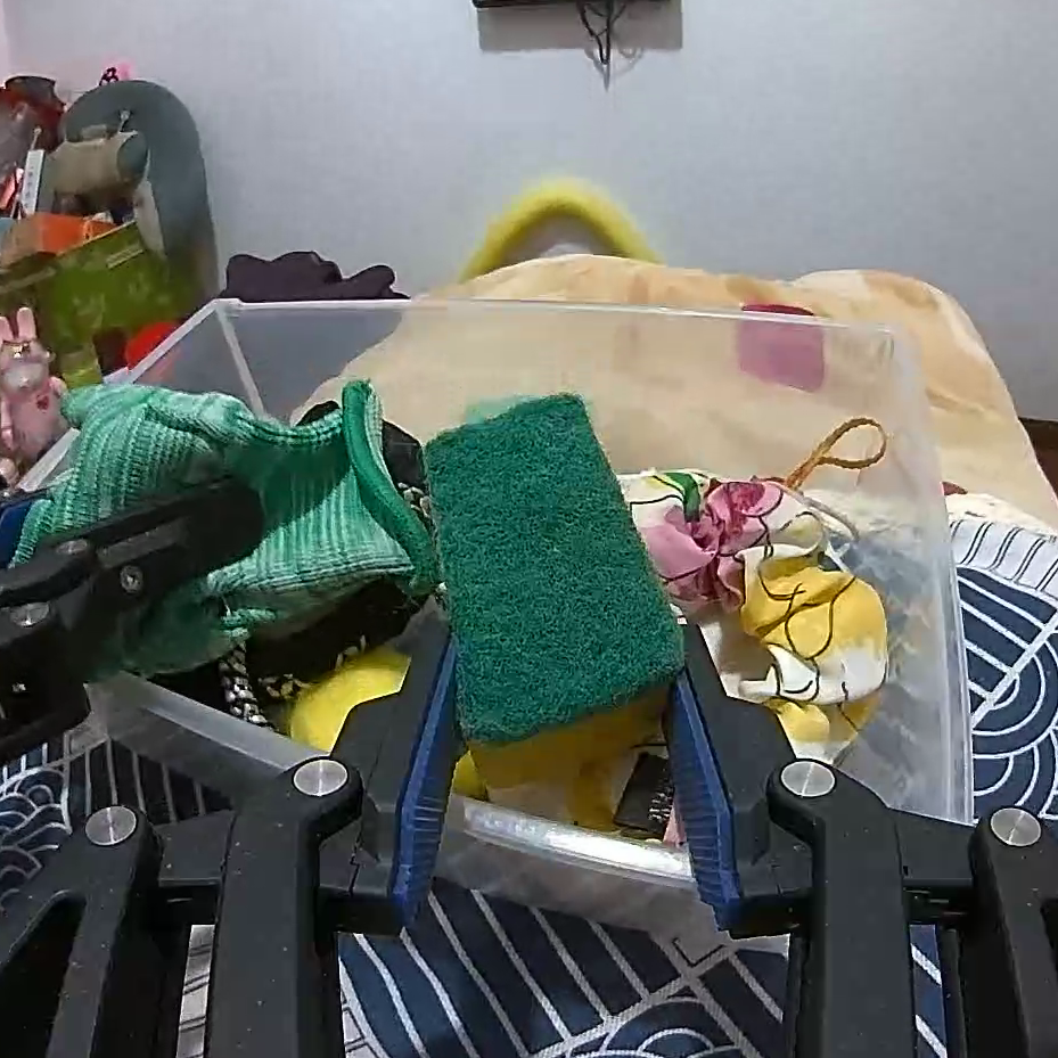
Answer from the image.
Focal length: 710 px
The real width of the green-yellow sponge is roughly 1.3 inches.
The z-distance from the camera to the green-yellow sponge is 4.2 inches.
